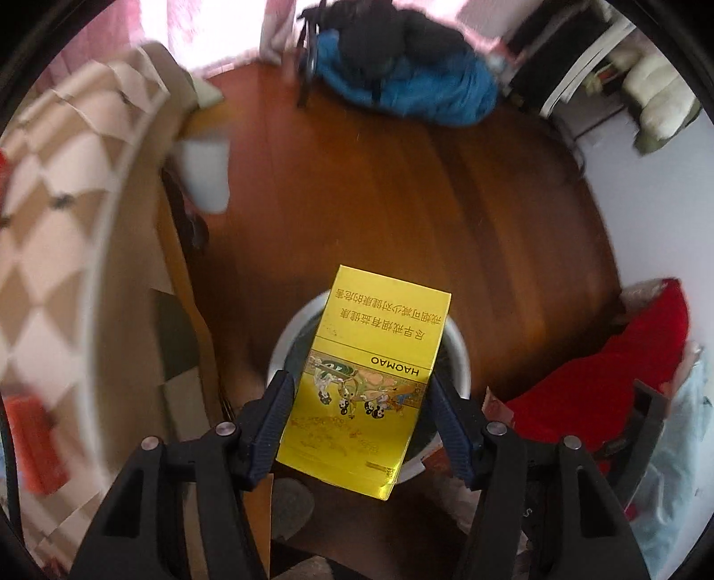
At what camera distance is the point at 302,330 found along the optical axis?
0.268m

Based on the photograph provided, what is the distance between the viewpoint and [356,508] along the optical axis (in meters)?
0.503

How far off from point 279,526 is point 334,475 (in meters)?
0.476

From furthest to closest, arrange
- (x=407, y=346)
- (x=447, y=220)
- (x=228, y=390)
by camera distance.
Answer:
1. (x=447, y=220)
2. (x=228, y=390)
3. (x=407, y=346)

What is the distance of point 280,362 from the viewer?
0.257 m

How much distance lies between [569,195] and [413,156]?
966 mm

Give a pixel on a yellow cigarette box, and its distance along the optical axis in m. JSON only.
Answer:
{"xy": [363, 372], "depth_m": 0.112}

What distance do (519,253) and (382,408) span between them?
2.827ft

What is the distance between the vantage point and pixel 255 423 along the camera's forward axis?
0.077 m

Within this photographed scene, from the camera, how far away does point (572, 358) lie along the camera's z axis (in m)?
0.821

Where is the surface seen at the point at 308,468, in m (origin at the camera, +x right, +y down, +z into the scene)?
(-0.022, 0.072, 0.102)

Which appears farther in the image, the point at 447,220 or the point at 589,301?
the point at 589,301

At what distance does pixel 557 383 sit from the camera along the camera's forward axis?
55.2 centimetres

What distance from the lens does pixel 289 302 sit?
532mm

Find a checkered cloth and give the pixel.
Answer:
(50, 231)

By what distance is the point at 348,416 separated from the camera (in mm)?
107

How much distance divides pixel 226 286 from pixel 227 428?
1.585ft

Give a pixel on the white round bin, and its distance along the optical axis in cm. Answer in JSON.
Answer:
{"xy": [459, 352], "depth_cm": 32.7}

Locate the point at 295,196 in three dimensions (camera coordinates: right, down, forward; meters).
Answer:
(-0.140, -0.238, 0.564)

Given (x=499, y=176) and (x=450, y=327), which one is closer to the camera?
(x=450, y=327)
